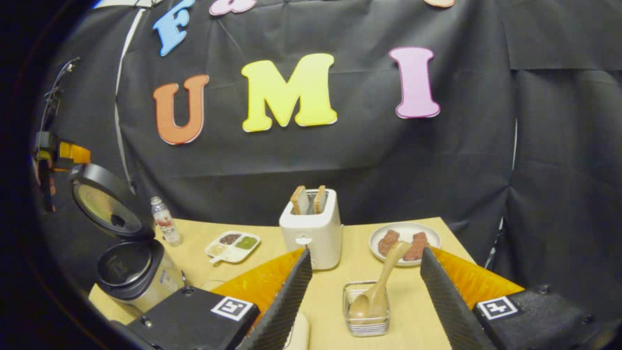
Question: What distance separates point (427, 300) from the white toaster at (312, 235)?
Answer: Estimated: 12.0 inches.

Question: Find the depth of the chopstick holder at (366, 311).
Answer: It's about 11.9 inches away.

Question: farther from camera: the white toaster at (312, 235) than point (222, 206)?
Answer: No.

Question: Which object, point (417, 75) or point (427, 300), has more distance to the camera?
Answer: Point (417, 75) sits farther back.

